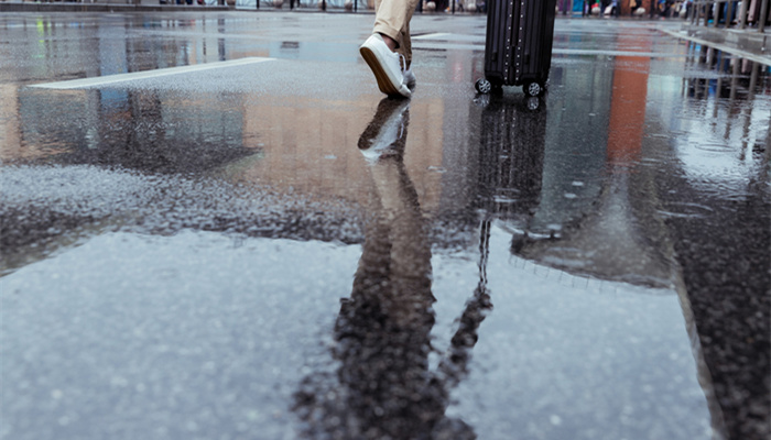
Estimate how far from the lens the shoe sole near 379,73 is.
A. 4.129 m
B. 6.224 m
A.
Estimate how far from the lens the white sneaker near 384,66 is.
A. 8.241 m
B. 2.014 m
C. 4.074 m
C.
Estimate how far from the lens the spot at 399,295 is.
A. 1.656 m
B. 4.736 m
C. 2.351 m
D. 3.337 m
C.
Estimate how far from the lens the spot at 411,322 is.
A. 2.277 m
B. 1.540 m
A.
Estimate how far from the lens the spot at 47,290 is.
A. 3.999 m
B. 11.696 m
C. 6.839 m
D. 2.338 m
D.
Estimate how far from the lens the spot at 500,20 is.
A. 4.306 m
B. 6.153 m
A.
